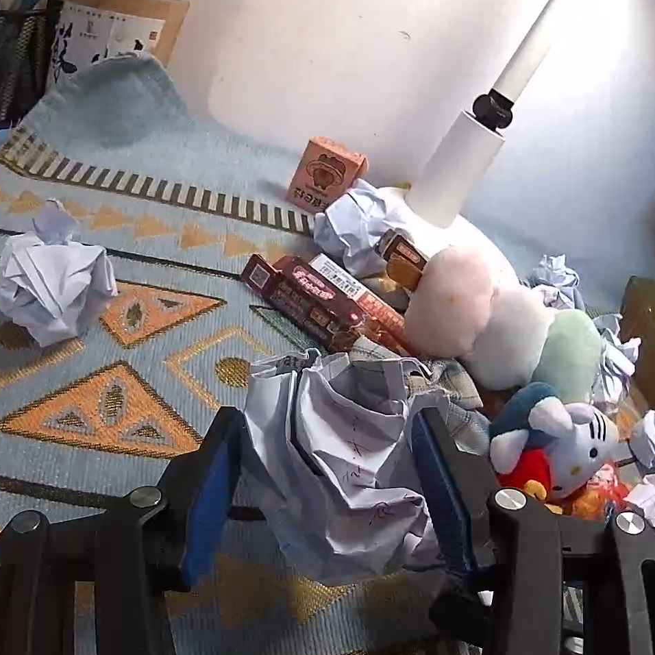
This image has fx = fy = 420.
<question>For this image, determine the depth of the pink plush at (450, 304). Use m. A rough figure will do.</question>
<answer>0.19 metres</answer>
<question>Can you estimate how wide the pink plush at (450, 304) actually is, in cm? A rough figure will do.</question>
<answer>4 centimetres</answer>
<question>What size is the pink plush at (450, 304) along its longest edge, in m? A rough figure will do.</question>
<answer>0.05 metres</answer>
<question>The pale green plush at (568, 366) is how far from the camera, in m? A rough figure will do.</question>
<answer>0.19 metres</answer>
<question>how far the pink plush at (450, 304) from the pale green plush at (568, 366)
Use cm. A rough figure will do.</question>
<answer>7 centimetres</answer>
